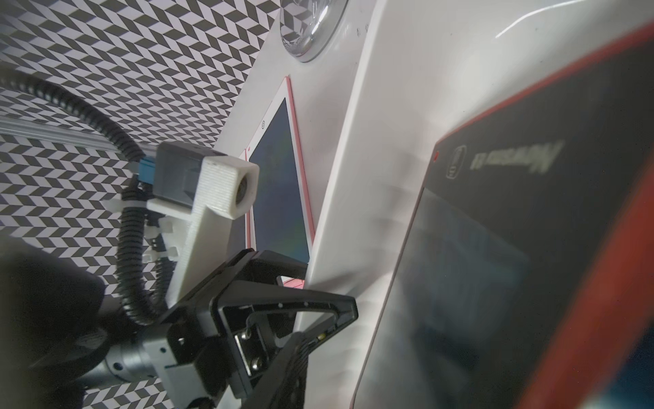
the tablet at (280, 230) distance along gripper axis - 197 mm
the tablet at (280, 230) left or right of hand - left
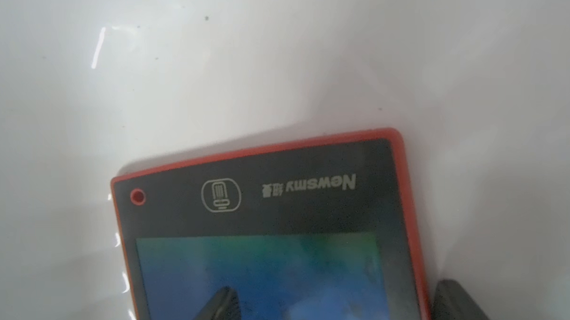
the tablet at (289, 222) distance along gripper axis - 15 mm
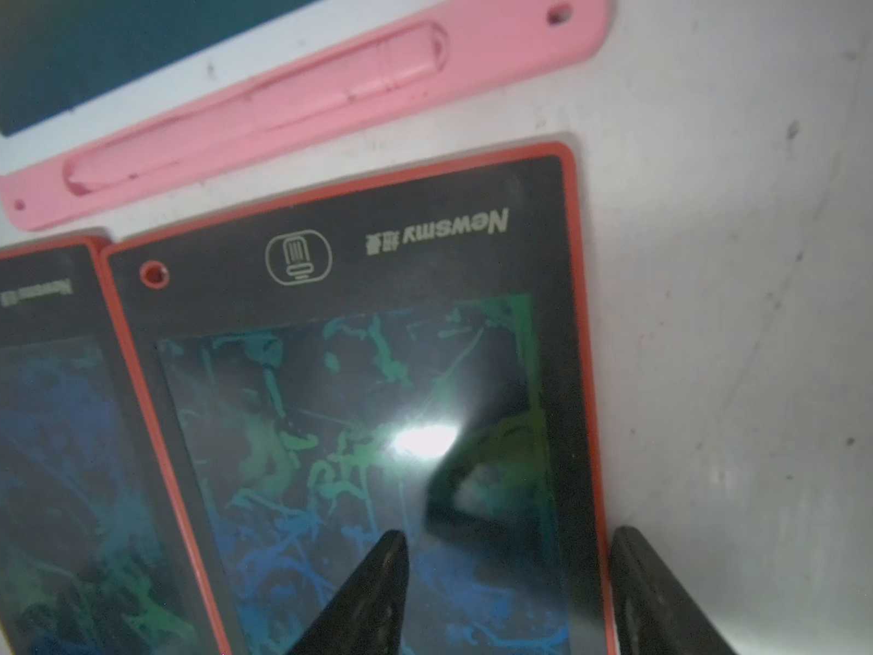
the tablet at (356, 337) distance along gripper axis - 20 mm
